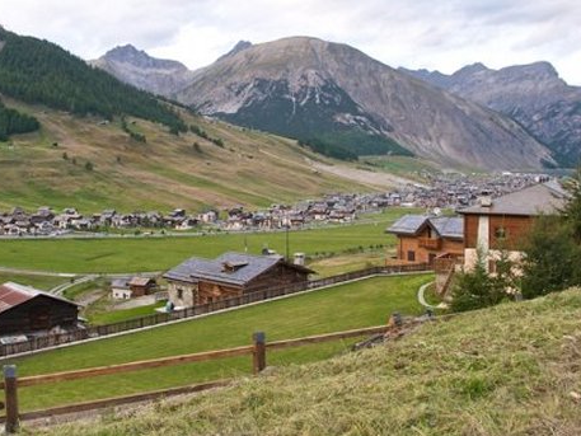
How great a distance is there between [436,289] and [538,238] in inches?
705

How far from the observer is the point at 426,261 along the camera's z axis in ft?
240

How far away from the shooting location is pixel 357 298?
5394cm

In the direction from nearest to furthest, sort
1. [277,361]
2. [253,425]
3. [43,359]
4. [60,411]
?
[253,425] < [60,411] < [277,361] < [43,359]

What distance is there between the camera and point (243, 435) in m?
11.0

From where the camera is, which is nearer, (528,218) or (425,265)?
(528,218)

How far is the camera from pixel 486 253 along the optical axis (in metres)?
42.8

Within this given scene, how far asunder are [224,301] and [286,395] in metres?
43.8

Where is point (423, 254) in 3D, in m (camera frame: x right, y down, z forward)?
(13.78, 3.82, 73.45)

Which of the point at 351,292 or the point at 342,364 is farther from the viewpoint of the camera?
the point at 351,292

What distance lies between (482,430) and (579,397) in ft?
7.50

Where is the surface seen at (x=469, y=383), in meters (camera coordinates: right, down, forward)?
(3.06, 2.83, 12.17)

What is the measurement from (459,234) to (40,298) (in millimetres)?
39371

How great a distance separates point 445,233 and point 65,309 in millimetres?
37024

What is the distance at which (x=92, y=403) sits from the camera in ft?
48.4

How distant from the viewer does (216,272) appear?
2654 inches

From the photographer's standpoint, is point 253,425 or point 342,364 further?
point 342,364

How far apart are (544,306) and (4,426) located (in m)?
14.2

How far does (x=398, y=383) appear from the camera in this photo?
12609 mm

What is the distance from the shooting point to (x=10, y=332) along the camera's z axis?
5642 centimetres

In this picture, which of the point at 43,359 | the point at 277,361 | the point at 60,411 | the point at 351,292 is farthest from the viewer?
the point at 351,292

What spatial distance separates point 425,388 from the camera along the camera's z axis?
39.7ft

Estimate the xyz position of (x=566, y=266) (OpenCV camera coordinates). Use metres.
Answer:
(13.16, 2.31, 34.25)
